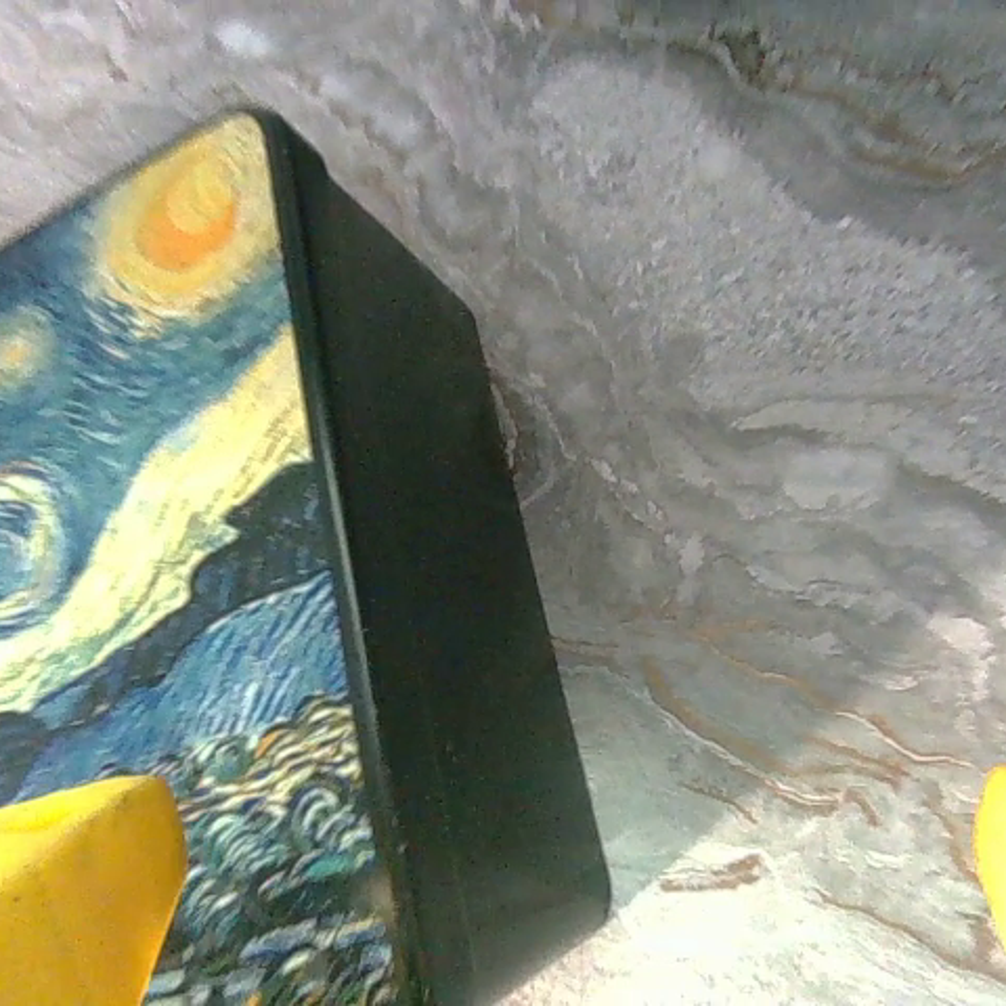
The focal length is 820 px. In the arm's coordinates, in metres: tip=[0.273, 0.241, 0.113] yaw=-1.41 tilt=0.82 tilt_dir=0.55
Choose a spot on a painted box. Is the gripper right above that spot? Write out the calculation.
Painted box: at (212, 539)
Going straight down, the gripper lands at: (746, 778)
Offset right in the picture ≈ -0.069 m
Offset up in the picture ≈ 0.041 m
Picture right, in the arm's axes = (cos(yaw), sin(yaw)) = (cos(-1.41), sin(-1.41)) = (0.160, -0.987)
Picture up, in the arm's axes = (-sin(yaw), cos(yaw)) = (0.987, 0.160)
Move = offset right × picture right + offset up × picture up = -0.069 × (0.160, -0.987) + 0.041 × (0.987, 0.160) = (0.029, 0.075) m
Goal = tip + move = (0.273, 0.241) + (0.029, 0.075) = (0.302, 0.316) m
Distance to move = √(0.029² + 0.075²) = 0.080 m
Lined up (within 0.02 m)? 0.080 ≥ 0.02, so no
